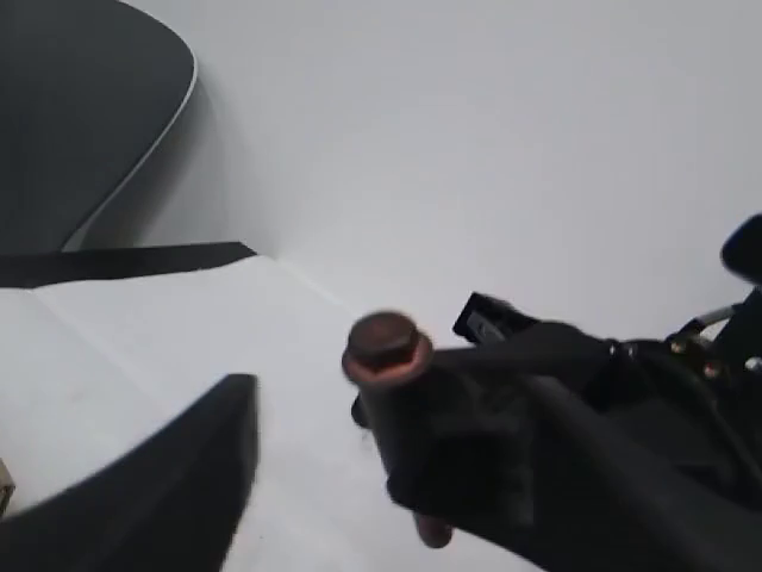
Is the bolt seen at <385, 339> more than 4 centimeters wide, edge to edge? Write 1 for yes and 0 for no.

0

